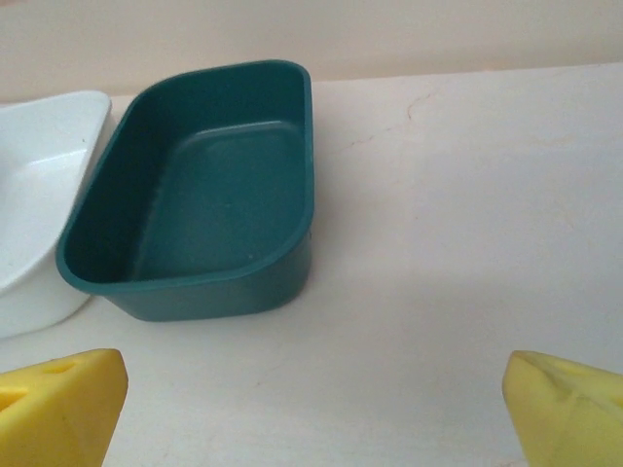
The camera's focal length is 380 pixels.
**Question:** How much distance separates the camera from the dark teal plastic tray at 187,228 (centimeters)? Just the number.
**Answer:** 31.8

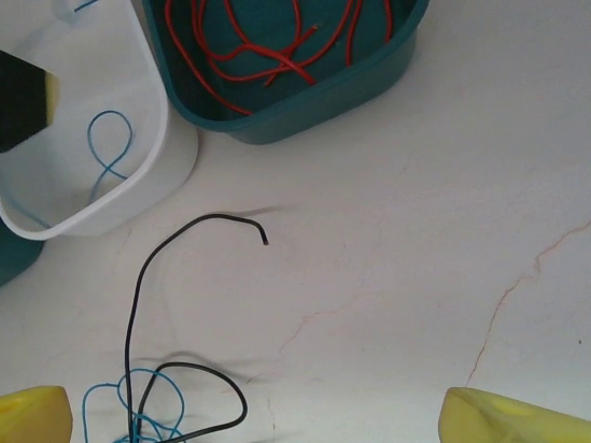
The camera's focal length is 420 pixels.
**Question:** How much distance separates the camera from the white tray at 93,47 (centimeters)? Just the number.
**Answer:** 38.2

